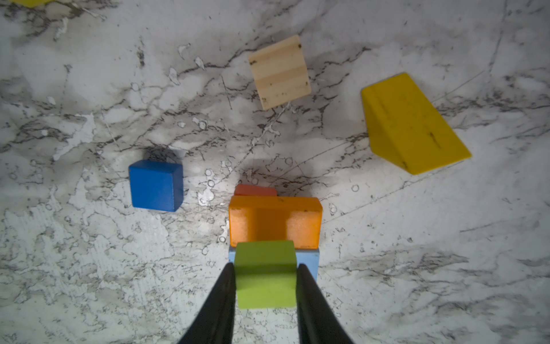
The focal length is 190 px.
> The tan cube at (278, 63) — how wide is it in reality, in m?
0.029 m
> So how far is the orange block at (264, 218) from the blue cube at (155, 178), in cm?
7.6 cm
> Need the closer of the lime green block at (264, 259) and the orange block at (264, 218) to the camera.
the lime green block
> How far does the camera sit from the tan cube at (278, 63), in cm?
10.6 cm
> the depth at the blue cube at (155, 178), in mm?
127 mm
